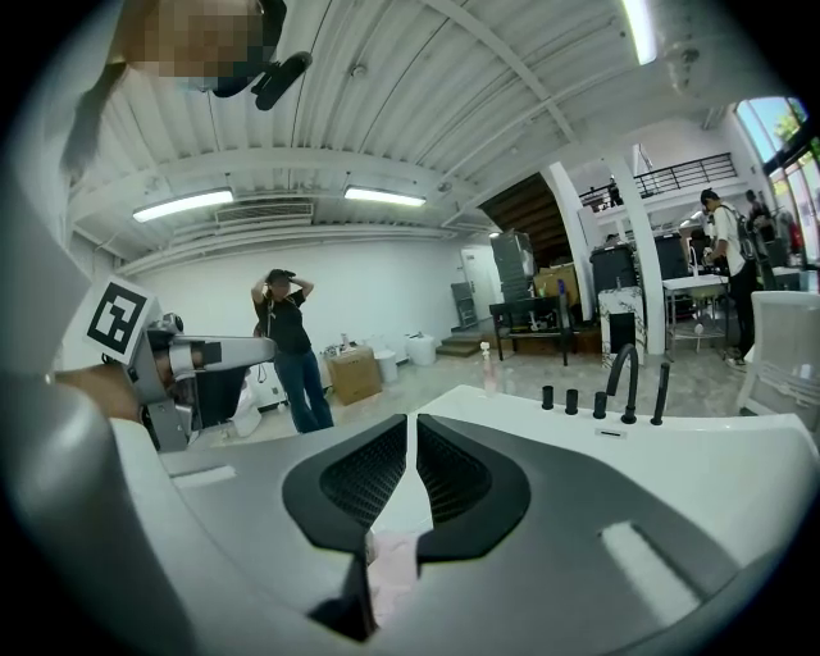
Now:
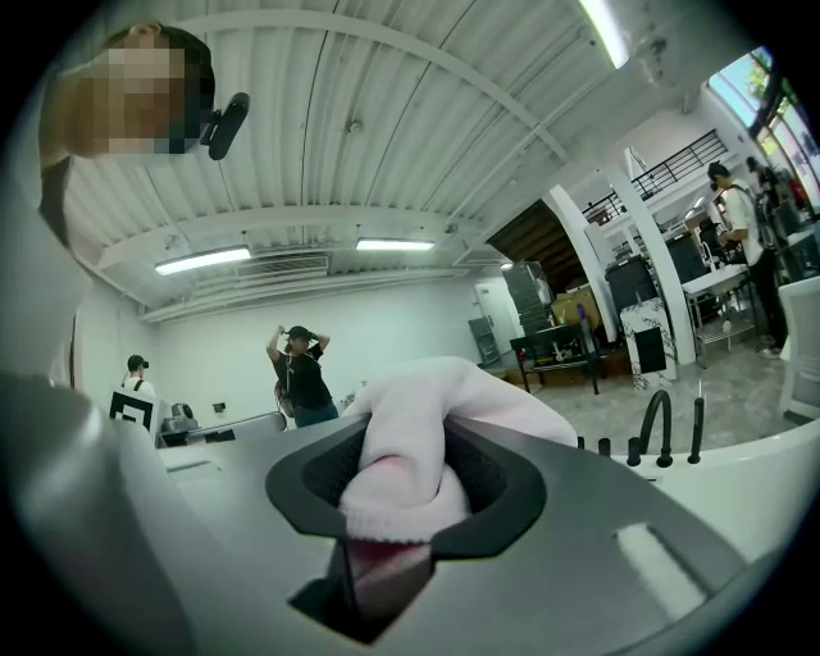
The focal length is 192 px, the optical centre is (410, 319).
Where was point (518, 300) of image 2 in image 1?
[502, 268]
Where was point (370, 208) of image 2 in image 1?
[363, 155]
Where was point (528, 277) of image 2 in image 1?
[515, 247]
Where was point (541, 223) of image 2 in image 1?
[535, 196]
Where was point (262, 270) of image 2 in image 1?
[243, 216]
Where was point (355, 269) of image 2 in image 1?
[341, 220]
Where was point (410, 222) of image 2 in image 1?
[403, 175]
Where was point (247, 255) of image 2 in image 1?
[229, 198]
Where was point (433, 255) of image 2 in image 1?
[423, 213]
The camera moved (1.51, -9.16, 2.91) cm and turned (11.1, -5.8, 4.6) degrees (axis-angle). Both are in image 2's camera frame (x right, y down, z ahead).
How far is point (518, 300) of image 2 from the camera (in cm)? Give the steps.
Same point in image 1: (502, 268)
Lens distortion: small
Corrected for the turn = (502, 268) rotated by (-11.1, 5.8, -4.6) degrees = (520, 297)
Shift in y = 297 − 300 = -3 px, too small to triangulate
Estimated depth ≈ 298.5 cm
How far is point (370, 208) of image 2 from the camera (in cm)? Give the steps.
Same point in image 1: (363, 155)
Lens distortion: too large to triangulate
Estimated depth ≈ 206.0 cm
